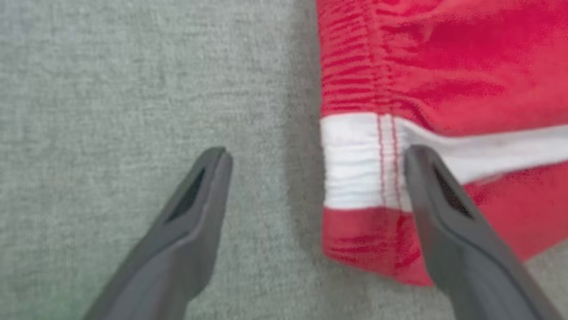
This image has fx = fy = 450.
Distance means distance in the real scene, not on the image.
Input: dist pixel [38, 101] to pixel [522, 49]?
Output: 127 mm
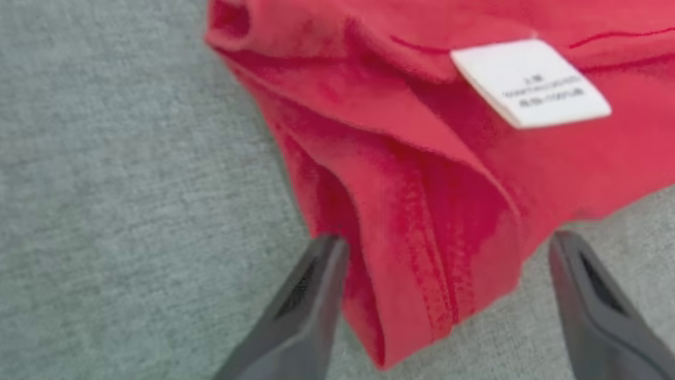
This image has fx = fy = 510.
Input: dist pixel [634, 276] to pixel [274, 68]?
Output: 121 mm
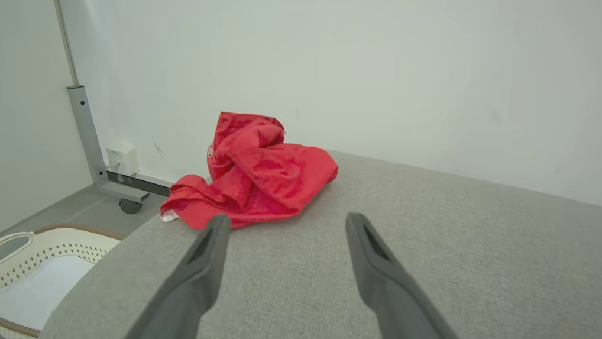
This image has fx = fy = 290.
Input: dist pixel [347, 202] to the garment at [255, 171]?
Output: 130 mm
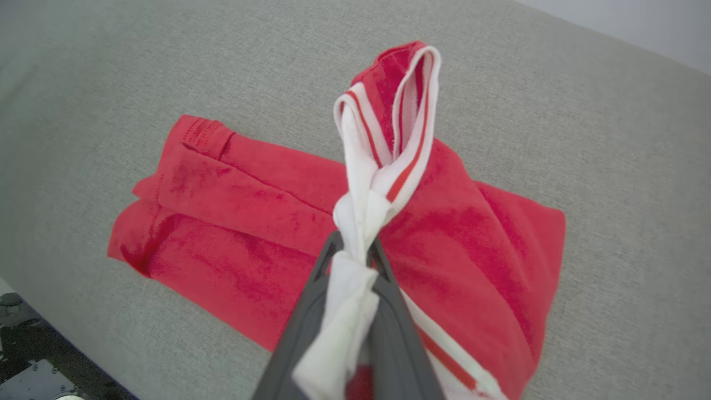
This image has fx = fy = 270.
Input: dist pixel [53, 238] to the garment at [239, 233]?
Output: 157 mm
